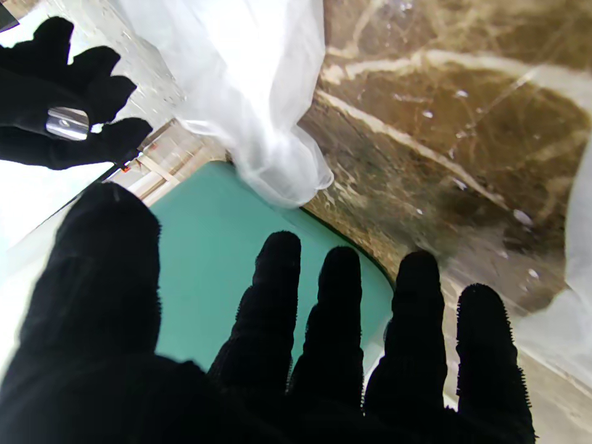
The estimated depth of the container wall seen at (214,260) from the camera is 0.259 metres.
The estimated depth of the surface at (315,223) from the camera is 0.259 metres.
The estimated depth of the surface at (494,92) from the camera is 0.091 metres.
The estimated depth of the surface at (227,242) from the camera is 0.266 metres.
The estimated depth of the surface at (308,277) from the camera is 0.236 metres.
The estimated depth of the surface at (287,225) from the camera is 0.262 metres.
